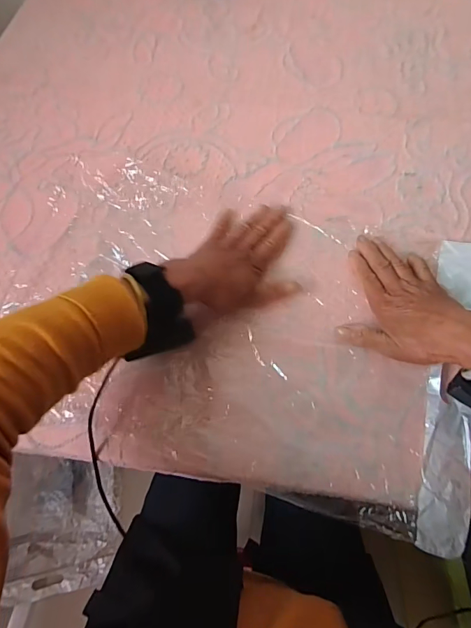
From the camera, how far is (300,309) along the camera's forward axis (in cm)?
42.4

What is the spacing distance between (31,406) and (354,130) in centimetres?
48.7

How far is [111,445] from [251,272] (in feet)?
0.691

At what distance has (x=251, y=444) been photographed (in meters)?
0.375

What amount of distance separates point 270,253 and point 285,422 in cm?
18.0

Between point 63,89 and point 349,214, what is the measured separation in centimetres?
44.5

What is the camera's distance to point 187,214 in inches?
18.70

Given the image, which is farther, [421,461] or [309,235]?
[309,235]

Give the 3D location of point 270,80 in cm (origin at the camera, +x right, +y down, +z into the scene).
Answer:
(5.1, -34.0, 55.5)

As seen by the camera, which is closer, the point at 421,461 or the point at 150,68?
the point at 421,461

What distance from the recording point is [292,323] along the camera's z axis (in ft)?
1.384

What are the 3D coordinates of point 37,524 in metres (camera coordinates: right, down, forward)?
(-0.447, 0.473, 0.986)

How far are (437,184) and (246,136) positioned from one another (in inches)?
9.97

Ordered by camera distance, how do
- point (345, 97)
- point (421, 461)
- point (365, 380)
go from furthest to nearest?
1. point (345, 97)
2. point (365, 380)
3. point (421, 461)

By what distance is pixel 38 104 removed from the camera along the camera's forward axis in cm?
55.0

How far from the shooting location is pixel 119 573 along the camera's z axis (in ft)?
1.790

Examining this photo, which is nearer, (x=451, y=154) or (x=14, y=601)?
(x=451, y=154)

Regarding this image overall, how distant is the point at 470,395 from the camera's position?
36.2 centimetres

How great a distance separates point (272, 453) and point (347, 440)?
7.1cm

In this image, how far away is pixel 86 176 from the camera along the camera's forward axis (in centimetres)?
46.9

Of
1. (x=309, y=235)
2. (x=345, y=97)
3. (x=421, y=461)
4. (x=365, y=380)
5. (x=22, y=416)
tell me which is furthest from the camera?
(x=345, y=97)

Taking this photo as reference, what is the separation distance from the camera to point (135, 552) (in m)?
0.554

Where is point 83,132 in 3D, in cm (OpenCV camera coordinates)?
(-20.3, -24.4, 52.9)
